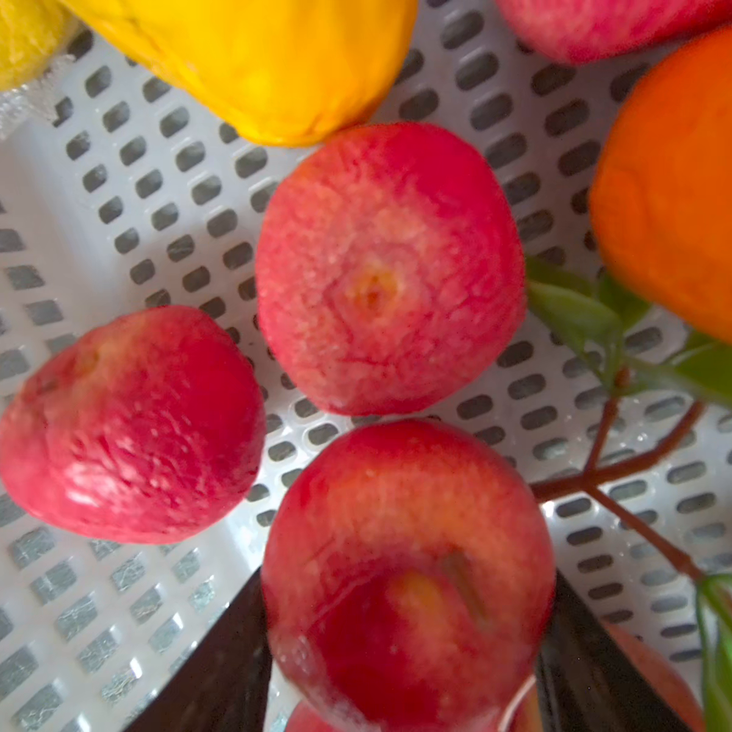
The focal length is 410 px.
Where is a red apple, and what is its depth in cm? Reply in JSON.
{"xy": [408, 557], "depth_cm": 7.1}
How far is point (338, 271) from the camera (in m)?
0.067
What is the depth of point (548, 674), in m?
0.078
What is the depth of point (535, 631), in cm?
7.5
